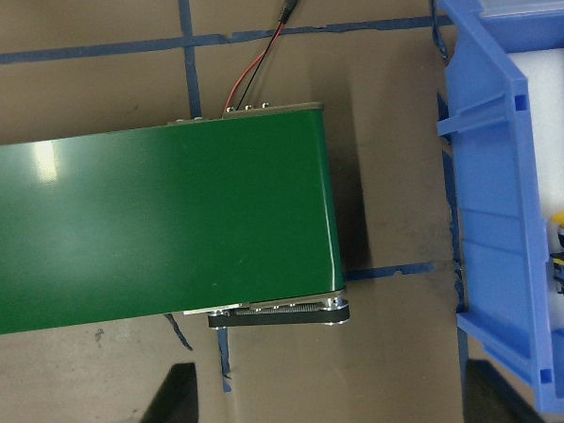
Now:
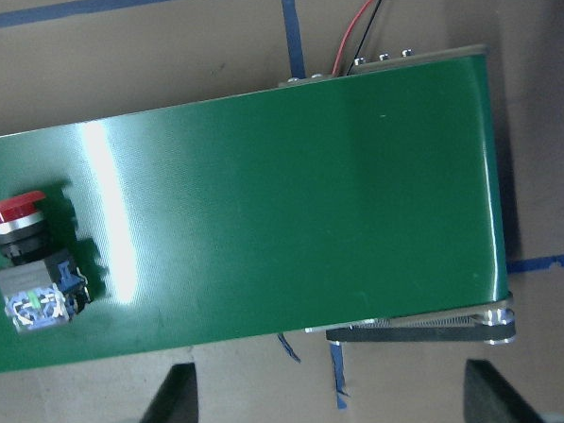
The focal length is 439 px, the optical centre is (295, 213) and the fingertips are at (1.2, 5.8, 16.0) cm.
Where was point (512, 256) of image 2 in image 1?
[364, 265]
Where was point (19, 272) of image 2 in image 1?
out of view
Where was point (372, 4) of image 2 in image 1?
[254, 67]
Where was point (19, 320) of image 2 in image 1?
out of view
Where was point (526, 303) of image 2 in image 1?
[376, 302]
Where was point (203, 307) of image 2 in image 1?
[112, 291]
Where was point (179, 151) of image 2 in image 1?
[95, 168]
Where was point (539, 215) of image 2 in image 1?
[384, 234]
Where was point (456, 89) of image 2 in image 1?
[300, 133]
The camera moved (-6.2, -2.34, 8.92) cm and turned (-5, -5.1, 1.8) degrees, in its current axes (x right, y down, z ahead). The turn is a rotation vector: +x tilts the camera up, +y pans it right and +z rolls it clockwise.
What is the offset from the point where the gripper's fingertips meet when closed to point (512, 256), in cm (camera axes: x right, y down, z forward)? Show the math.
Match in image 1: (364, 265)
Lens distortion: small
With the camera's turn undone = (364, 265) rotated by (5, 5.1, -1.8) degrees = (405, 224)
Shift in x = 405 - 512 = -107 px
Pixels from centre = 405 - 295 = 110 px
Depth = (focal length * move right - pixels from centre * move ahead) / shift = (439 * (-6.2) - 110 * 8.92) / (-107) = (-2721.8 - 981.2) / (-107) = -3703 / (-107) = 34.6 cm
Right of the camera = (x - centre x) * depth / focal length = (512 - 295) * 34.6 / 439 = 17.1 cm
Down from the camera = (y - centre y) * depth / focal length = (256 - 213) * 34.6 / 439 = 3.4 cm
From the fingertips = (right, down, depth) - fingertips = (17.1, 3.4, 34.6) - (1.2, 5.8, 16.0) = (15.9, -2.4, 18.6) cm
Between the fingers? no
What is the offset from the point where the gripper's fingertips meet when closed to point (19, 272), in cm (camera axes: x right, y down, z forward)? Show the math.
Match in image 1: out of view, so can't triangulate
Estimated depth ≈ 25.9 cm
Right of the camera = (x - centre x) * depth / focal length = (19 - 295) * 25.9 / 439 = -16.3 cm
Down from the camera = (y - centre y) * depth / focal length = (272 - 213) * 25.9 / 439 = 3.5 cm
From the fingertips = (right, down, depth) - fingertips = (-16.3, 3.5, 25.9) - (1.2, 5.8, 16.0) = (-17.5, -2.3, 9.9) cm
Between the fingers? no
